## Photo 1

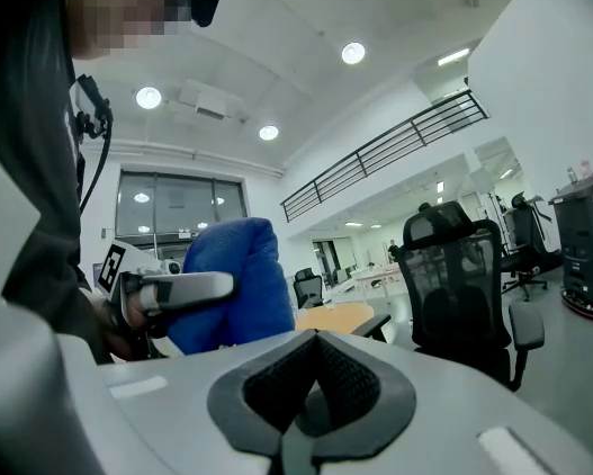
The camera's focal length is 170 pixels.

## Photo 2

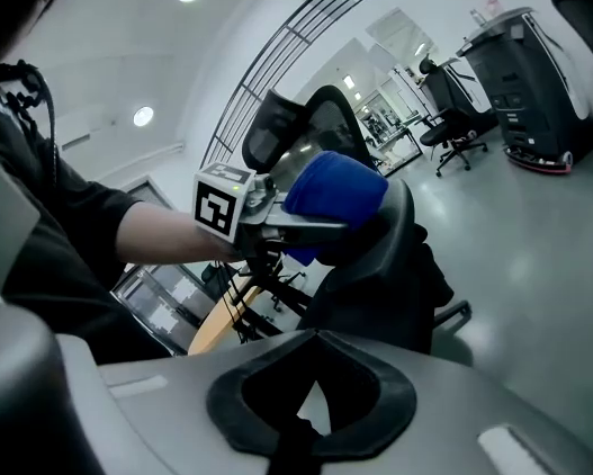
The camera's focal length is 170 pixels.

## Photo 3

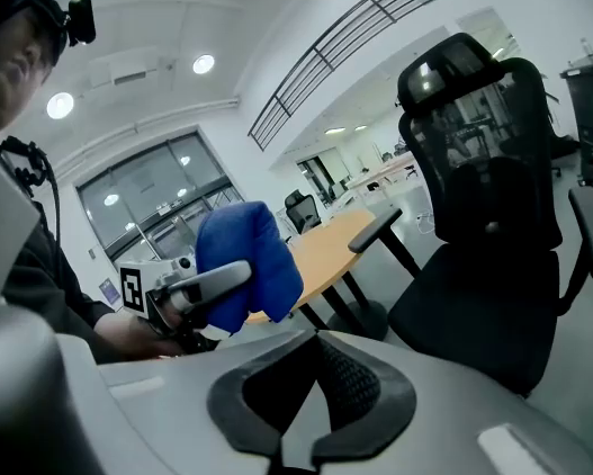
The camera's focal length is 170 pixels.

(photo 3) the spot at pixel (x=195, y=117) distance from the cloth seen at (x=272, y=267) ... 19.4 feet
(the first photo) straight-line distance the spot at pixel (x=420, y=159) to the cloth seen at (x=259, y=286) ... 13.4 feet
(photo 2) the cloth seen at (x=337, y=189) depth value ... 0.6 feet
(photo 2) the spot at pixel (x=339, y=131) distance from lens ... 1.4 feet
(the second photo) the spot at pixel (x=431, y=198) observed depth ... 4.6 feet
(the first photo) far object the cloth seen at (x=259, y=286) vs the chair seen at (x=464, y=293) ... The chair
